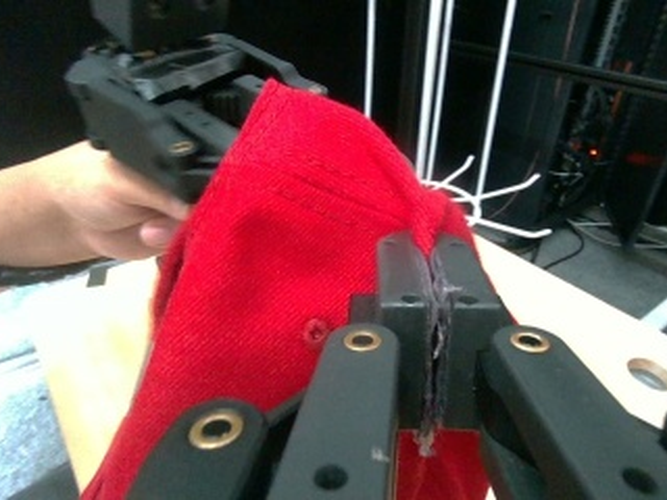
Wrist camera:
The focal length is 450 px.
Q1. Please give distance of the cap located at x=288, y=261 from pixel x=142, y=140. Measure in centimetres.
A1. ~8.9 cm

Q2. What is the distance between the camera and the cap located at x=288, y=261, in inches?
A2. ~4.5 in

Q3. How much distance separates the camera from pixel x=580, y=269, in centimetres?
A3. ~172.8 cm

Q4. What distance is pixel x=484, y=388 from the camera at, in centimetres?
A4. ~7.7 cm

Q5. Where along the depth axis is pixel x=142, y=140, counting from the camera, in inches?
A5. ~6.6 in

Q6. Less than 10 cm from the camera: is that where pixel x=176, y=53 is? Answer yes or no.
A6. no

